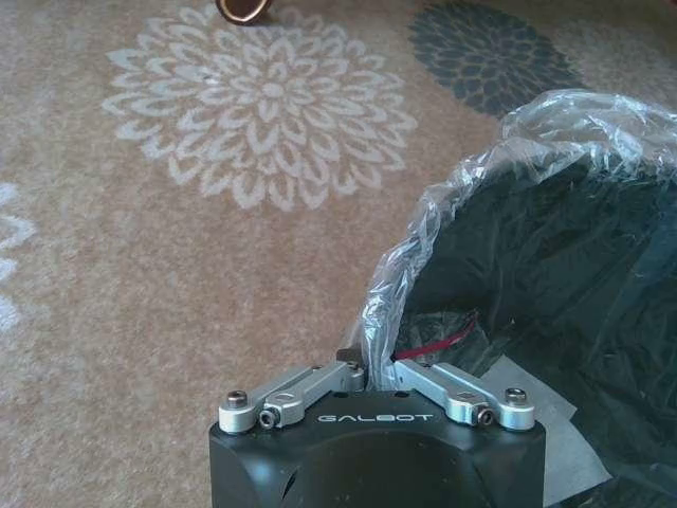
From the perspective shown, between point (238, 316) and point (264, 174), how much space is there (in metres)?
0.20

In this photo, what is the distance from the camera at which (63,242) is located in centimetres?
43.6

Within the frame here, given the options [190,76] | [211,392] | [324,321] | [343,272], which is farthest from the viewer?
[190,76]

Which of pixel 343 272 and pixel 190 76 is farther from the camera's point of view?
pixel 190 76

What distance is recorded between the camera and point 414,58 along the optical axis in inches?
29.38

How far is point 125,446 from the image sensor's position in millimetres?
362

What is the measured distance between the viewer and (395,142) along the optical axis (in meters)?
0.63

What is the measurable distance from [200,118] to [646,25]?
45.26 inches

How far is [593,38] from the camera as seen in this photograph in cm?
95.2

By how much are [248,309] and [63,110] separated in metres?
0.35

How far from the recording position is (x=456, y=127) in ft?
2.23

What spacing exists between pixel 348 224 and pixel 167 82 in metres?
0.33

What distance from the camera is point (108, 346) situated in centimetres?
39.8

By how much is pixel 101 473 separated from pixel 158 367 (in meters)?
0.10

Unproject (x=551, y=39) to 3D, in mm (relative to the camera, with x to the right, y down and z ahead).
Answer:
(460, -483, 902)

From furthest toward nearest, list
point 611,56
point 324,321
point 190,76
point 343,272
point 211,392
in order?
point 611,56
point 190,76
point 343,272
point 324,321
point 211,392

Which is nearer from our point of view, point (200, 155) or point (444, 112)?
point (200, 155)

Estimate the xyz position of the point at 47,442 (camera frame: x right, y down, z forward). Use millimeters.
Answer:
(-249, 154, 350)

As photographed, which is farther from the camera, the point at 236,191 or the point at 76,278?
the point at 236,191

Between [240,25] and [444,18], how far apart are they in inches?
16.62

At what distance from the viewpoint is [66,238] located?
17.30 inches

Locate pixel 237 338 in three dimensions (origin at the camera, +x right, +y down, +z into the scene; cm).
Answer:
(-10.7, 8.0, 43.2)

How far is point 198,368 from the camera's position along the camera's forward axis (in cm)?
40.8
